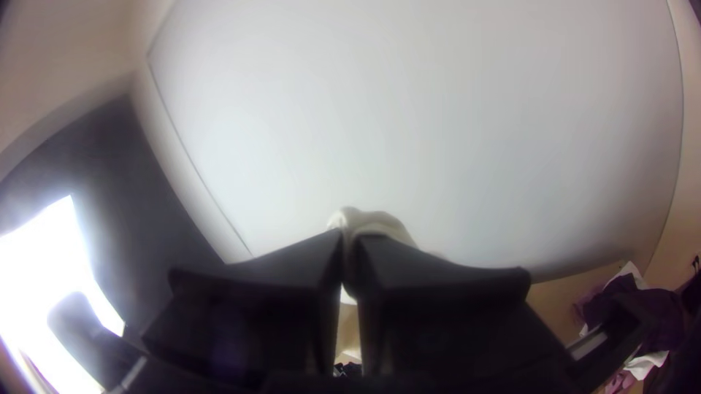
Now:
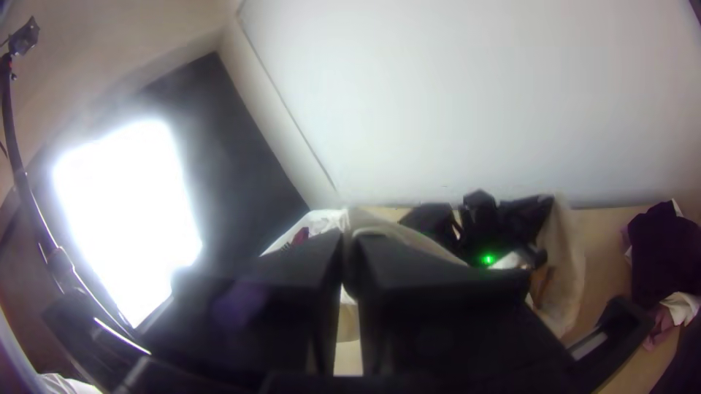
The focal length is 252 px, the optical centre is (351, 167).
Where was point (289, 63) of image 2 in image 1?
[195, 121]
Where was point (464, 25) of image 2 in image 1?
[397, 93]
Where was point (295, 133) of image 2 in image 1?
[206, 195]
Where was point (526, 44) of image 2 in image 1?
[474, 116]
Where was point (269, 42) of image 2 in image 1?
[176, 94]
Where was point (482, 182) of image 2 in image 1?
hidden
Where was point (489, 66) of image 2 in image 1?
[426, 142]
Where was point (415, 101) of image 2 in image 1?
[333, 178]
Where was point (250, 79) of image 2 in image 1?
[158, 131]
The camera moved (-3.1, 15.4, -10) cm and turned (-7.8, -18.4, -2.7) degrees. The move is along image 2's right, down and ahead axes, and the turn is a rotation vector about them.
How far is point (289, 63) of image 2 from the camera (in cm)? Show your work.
Same point in image 1: (195, 121)
Lens distortion: too large to triangulate
Depth: about 112.2 cm
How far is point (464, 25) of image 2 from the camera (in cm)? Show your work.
Same point in image 1: (397, 93)
Lens distortion: too large to triangulate
Depth: about 53.3 cm
